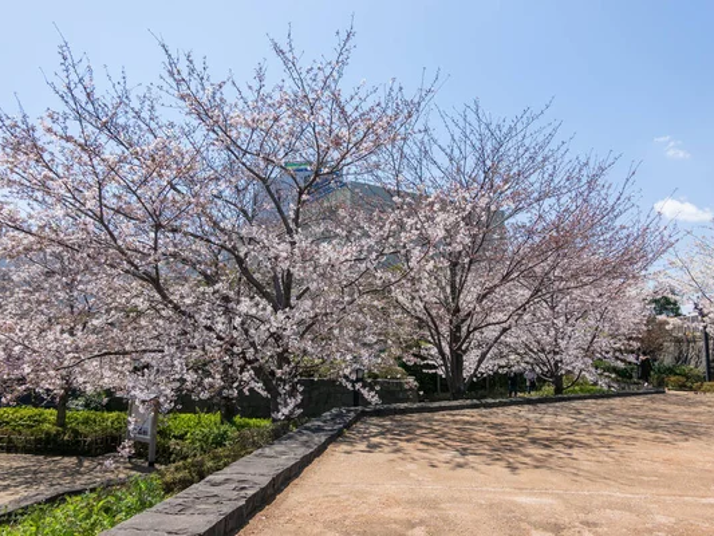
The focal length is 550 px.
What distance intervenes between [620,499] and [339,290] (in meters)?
5.38

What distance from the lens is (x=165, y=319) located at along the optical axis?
28.1ft

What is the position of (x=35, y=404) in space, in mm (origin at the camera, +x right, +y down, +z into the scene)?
(-10754, 4551, 18482)

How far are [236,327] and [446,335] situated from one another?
593 centimetres

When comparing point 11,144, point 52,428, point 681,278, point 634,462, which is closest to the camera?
point 634,462

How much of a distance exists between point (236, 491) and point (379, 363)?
281 inches

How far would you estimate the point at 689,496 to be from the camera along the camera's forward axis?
4.62m

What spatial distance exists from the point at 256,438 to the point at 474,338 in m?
9.33

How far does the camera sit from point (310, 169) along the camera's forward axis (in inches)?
394

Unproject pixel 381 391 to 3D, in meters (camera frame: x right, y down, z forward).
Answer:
(0.66, 3.34, 14.69)

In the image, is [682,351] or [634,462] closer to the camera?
[634,462]

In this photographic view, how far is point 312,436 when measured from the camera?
6720 millimetres

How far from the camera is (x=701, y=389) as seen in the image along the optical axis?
64.8ft

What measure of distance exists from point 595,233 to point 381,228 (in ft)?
18.7

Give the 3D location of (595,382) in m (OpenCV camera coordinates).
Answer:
(7.72, 3.71, 17.48)

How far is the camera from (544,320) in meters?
14.2

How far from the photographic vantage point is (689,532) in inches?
145

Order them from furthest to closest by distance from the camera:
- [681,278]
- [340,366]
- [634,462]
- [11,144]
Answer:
[681,278] → [340,366] → [11,144] → [634,462]

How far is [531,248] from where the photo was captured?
1153cm

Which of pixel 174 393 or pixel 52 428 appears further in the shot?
pixel 52 428

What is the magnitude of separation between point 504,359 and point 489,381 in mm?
5272

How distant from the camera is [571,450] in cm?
668

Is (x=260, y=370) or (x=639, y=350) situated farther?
(x=639, y=350)
